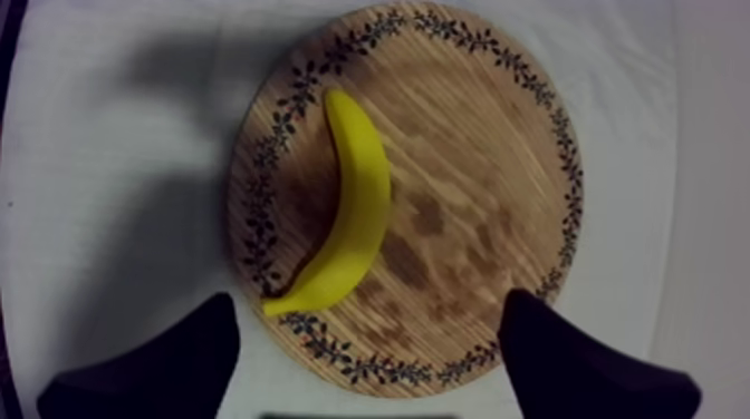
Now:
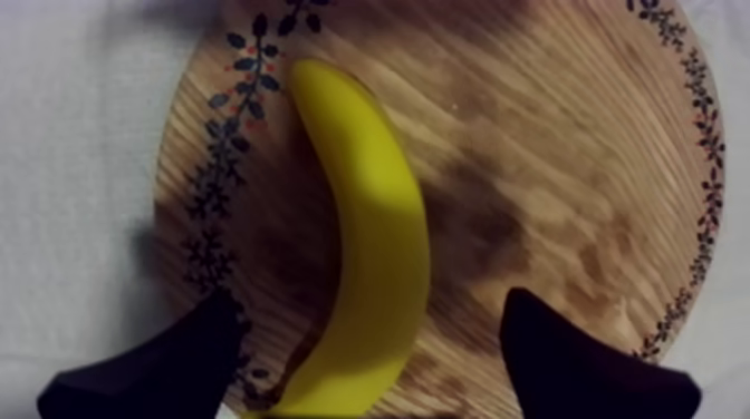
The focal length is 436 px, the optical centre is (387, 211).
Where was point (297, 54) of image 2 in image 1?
[328, 85]
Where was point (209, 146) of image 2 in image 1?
[273, 126]
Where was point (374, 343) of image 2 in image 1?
[356, 245]
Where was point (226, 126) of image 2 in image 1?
[284, 117]
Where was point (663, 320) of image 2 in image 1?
[540, 289]
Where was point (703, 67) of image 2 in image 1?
[566, 119]
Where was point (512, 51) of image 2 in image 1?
[440, 101]
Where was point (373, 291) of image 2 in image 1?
[359, 213]
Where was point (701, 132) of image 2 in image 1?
[563, 161]
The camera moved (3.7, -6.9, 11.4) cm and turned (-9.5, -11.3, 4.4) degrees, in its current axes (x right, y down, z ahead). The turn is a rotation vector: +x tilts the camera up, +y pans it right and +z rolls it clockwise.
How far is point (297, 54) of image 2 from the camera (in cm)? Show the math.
Match in image 1: (328, 85)
Lens distortion: too large to triangulate
Depth ≈ 14.5 cm
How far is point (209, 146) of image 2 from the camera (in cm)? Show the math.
Match in image 1: (273, 126)
Lens distortion: too large to triangulate
Depth ≈ 14.2 cm
